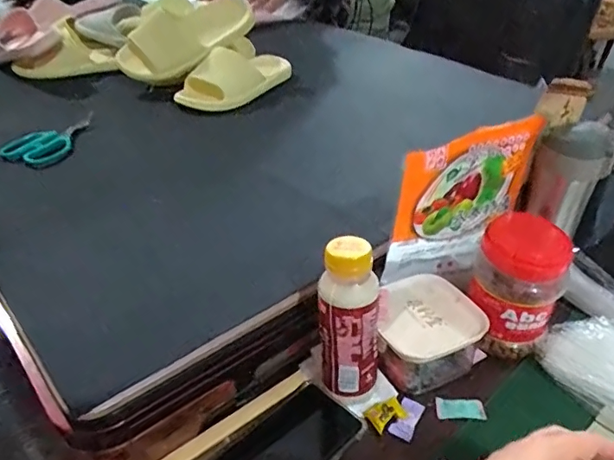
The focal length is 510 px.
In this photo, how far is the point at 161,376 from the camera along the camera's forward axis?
41.5cm

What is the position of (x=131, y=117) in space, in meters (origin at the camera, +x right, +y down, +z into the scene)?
(-0.299, -0.192, 0.861)

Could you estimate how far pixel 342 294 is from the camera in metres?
0.443

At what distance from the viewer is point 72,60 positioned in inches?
36.73

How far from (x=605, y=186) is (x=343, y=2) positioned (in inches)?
40.94

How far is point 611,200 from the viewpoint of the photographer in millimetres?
719

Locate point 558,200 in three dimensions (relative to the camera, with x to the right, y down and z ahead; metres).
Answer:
(0.275, -0.033, 0.555)

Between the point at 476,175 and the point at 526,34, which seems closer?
the point at 476,175

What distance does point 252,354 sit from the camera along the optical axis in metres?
0.476

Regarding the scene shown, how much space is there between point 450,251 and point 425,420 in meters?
0.193

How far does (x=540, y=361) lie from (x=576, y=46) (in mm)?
1089

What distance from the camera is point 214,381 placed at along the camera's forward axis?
45.6cm

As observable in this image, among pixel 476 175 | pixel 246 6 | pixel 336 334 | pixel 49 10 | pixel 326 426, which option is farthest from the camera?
pixel 49 10

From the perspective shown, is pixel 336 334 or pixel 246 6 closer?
pixel 336 334

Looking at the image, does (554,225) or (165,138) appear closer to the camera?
(554,225)

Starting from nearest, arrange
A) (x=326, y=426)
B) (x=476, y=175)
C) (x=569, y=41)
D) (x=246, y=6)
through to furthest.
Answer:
(x=476, y=175)
(x=326, y=426)
(x=246, y=6)
(x=569, y=41)

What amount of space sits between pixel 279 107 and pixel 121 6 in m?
0.408

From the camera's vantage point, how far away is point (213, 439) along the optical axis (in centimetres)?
47.7

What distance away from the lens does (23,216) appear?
35.54 inches

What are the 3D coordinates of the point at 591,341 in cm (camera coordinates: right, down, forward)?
(29.4, 11.5, 52.5)

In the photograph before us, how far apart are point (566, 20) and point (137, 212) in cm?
115.0

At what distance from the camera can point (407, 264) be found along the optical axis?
0.574 m

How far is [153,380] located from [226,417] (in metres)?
0.110
